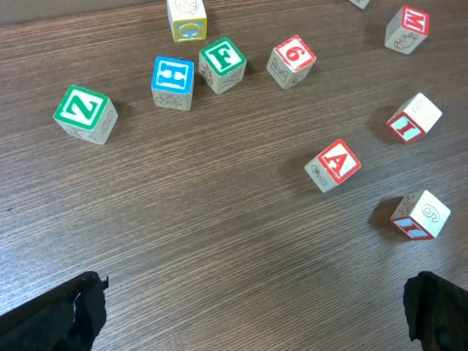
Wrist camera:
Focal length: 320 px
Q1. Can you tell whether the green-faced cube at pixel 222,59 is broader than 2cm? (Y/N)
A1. Y

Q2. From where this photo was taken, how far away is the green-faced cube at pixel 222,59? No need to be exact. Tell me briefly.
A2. About 26cm from the camera.

